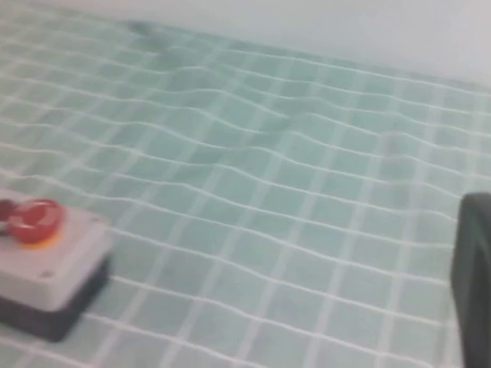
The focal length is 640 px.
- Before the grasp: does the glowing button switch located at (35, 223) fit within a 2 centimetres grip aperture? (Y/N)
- N.
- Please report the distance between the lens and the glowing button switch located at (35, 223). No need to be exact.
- Roughly 0.46 metres.
